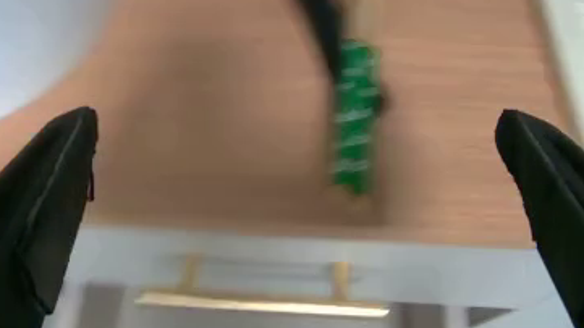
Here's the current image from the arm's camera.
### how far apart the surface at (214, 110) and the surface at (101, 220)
Close to 73 mm.

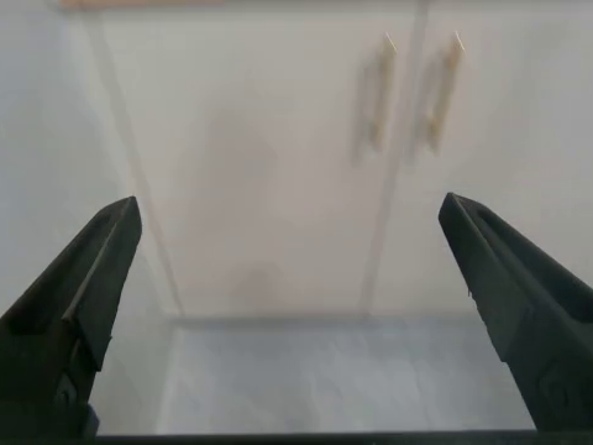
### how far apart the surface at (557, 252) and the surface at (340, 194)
Close to 471 mm.

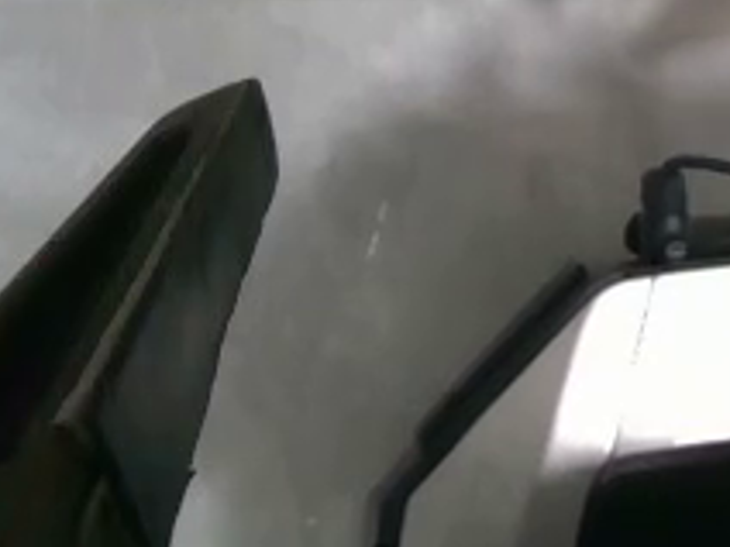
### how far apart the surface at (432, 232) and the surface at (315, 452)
Close to 167 mm.

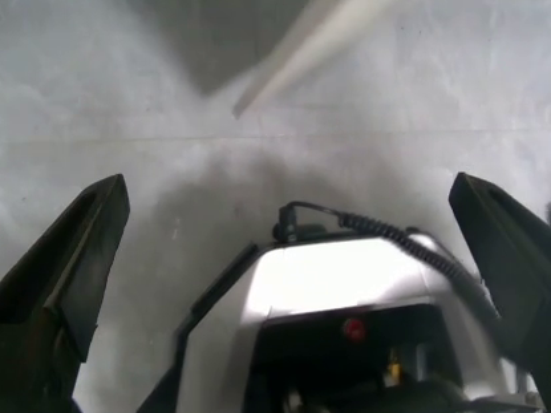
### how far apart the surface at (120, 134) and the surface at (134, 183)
Close to 84 mm.

